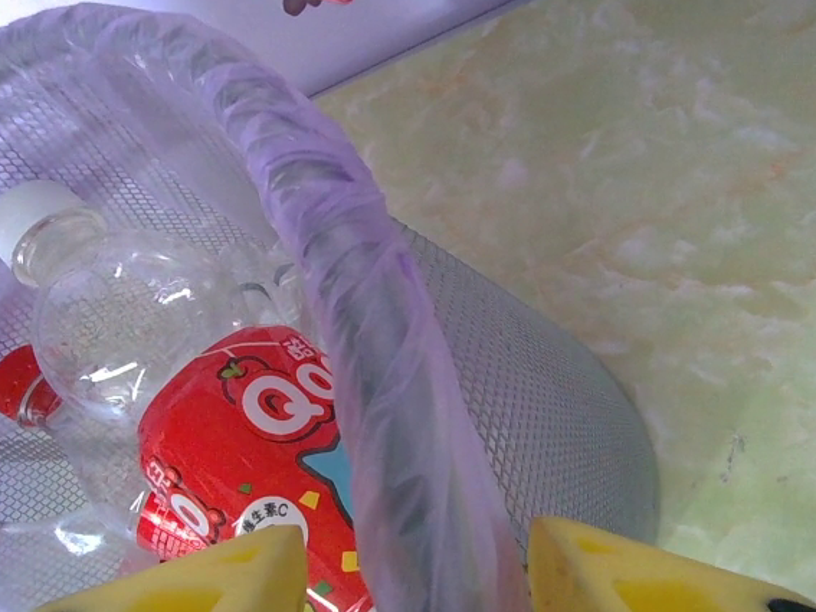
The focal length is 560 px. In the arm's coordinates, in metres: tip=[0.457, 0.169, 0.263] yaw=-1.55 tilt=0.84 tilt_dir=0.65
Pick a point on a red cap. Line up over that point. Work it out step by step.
Red cap: at (19, 392)
Where the gripper would land: (669, 475)
Error right in the picture ≈ -0.188 m
Error up in the picture ≈ 0.040 m
Picture right, in the arm's axes = (cos(yaw), sin(yaw)) = (cos(-1.55), sin(-1.55)) = (0.021, -1.000)
Picture up, in the arm's axes = (-sin(yaw), cos(yaw)) = (1.000, 0.021)
Move = error right × picture right + error up × picture up = -0.188 × (0.021, -1.000) + 0.040 × (1.000, 0.021) = (0.036, 0.189) m
Target = tip + move = (0.457, 0.169) + (0.036, 0.189) = (0.493, 0.358) m
Distance to move = √(0.036² + 0.189²) = 0.192 m
Lined up before the move (within 0.02 m)? 0.192 ≥ 0.02, so no
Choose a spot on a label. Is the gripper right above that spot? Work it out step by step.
Label: at (239, 441)
Where the gripper would land: (669, 475)
Error right in the picture ≈ -0.060 m
Error up in the picture ≈ 0.018 m
Picture right, in the arm's axes = (cos(yaw), sin(yaw)) = (cos(-1.55), sin(-1.55)) = (0.021, -1.000)
Picture up, in the arm's axes = (-sin(yaw), cos(yaw)) = (1.000, 0.021)
Move = error right × picture right + error up × picture up = -0.060 × (0.021, -1.000) + 0.018 × (1.000, 0.021) = (0.017, 0.060) m
Target = tip + move = (0.457, 0.169) + (0.017, 0.060) = (0.474, 0.229) m
Distance to move = √(0.017² + 0.060²) = 0.062 m
Lined up (within 0.02 m)? 0.062 ≥ 0.02, so no
